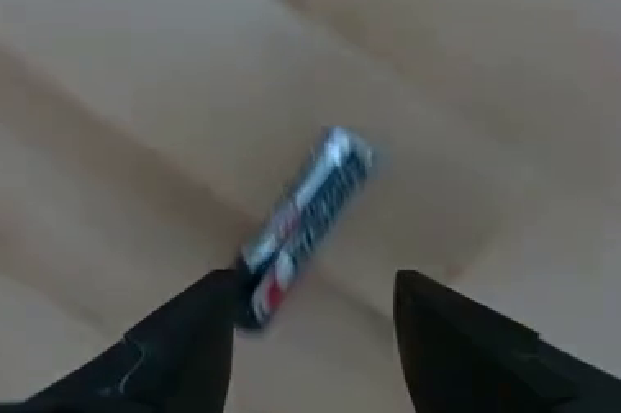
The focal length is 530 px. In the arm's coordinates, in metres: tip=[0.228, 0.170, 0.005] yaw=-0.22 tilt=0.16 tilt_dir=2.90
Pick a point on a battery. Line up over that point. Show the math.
Battery: pixel (274, 256)
Where the gripper would land: (321, 260)
Offset right in the image ≈ -0.009 m
Offset up in the image ≈ 0.004 m
Image right, in the arm's axes = (cos(yaw), sin(yaw)) = (cos(-0.22), sin(-0.22)) = (0.976, -0.218)
Image up, in the arm's axes = (-sin(yaw), cos(yaw)) = (0.218, 0.976)
Move = offset right · image right + offset up · image up = -0.009 · (0.976, -0.218) + 0.004 · (0.218, 0.976) = (-0.008, 0.006) m
New position = tip + move = (0.228, 0.170) + (-0.008, 0.006) = (0.220, 0.176) m
Length of the move = √((-0.008)² + 0.006²) = 0.010 m
Lined up already (within 0.02 m)? 0.010 < 0.02, so yes
